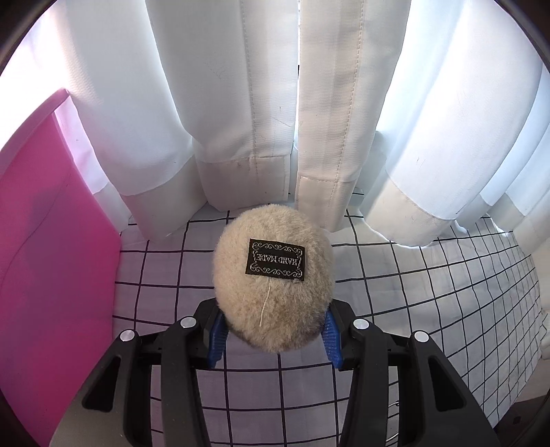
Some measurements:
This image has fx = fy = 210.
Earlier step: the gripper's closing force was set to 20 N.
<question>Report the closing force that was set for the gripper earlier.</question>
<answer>The gripper's closing force was set to 20 N.</answer>
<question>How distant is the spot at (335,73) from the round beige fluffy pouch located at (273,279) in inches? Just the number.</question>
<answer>5.0</answer>
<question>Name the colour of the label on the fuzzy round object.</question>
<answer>Black with pale markings.</answer>
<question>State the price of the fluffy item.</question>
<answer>Can't tell from the photo.</answer>
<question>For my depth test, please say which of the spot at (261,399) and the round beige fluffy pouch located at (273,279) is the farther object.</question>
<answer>spot at (261,399)</answer>
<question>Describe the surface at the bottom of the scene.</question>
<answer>It is a light surface with a grid of thin dark lines, in front of white curtains.</answer>
